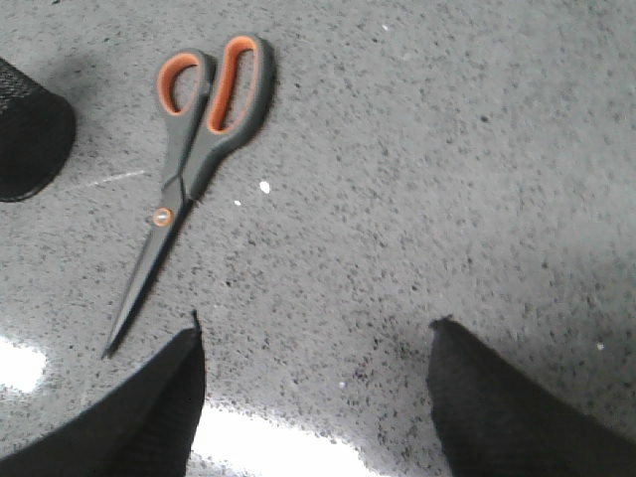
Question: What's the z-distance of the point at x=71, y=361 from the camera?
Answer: It's 27.2 cm away.

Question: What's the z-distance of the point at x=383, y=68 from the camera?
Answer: It's 26.9 cm away.

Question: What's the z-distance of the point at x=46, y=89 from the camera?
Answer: It's 33.0 cm away.

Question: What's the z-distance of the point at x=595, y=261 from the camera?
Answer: It's 20.5 cm away.

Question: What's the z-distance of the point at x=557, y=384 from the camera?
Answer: It's 19.5 cm away.

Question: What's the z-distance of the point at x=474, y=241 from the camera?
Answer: It's 22.3 cm away.

